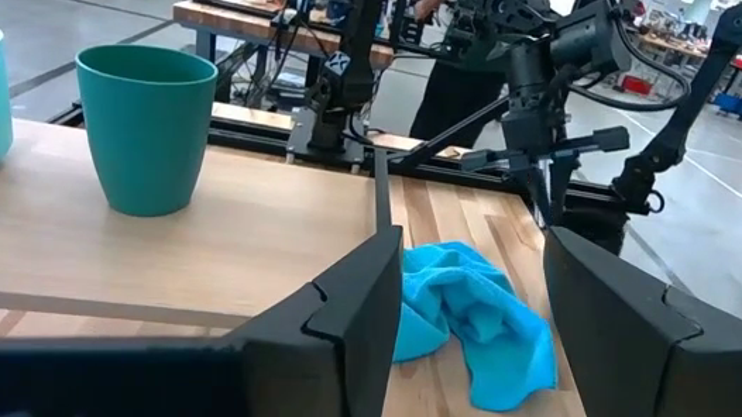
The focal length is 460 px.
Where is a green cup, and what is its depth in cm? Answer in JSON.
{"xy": [157, 131], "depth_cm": 27.8}
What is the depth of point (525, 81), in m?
0.514
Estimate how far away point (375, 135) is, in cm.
90.6
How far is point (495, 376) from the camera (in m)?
0.438
